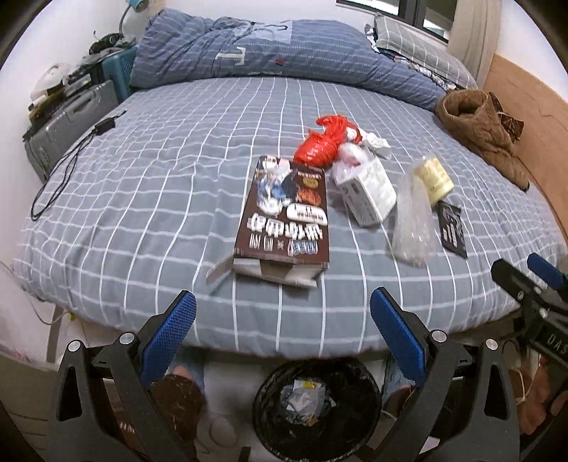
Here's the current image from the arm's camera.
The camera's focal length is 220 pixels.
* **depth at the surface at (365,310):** 22.4 centimetres
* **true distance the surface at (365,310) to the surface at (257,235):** 14.6 centimetres
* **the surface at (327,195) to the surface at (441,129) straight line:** 73.6 centimetres
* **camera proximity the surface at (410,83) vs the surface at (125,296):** the surface at (125,296)
